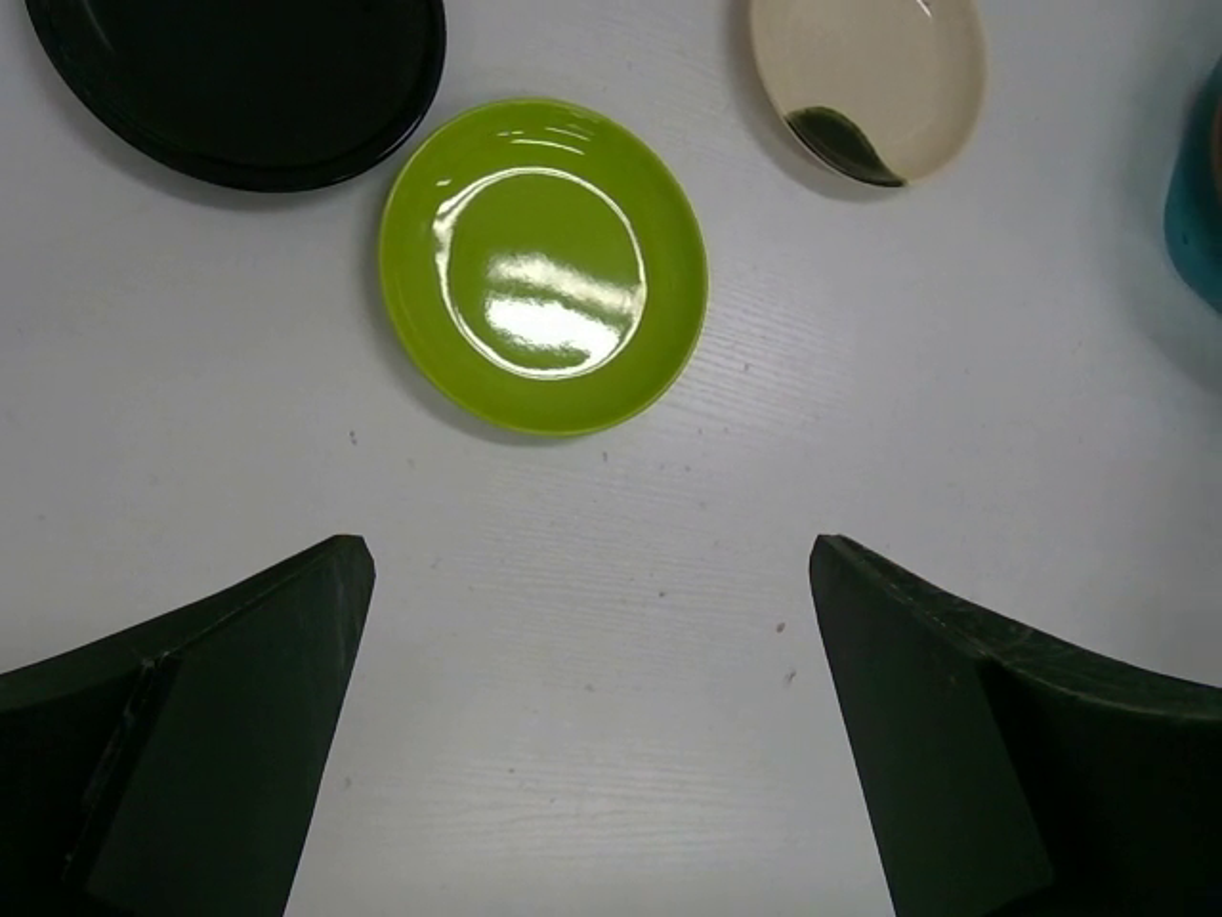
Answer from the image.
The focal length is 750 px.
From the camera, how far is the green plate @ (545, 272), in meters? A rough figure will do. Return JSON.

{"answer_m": 0.34}

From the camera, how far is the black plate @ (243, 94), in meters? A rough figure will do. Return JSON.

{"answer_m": 0.30}

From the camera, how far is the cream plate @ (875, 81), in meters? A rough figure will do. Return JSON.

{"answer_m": 0.41}

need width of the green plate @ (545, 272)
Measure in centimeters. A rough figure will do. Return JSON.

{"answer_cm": 15}

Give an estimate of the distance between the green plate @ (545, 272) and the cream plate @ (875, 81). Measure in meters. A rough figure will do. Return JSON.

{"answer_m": 0.22}

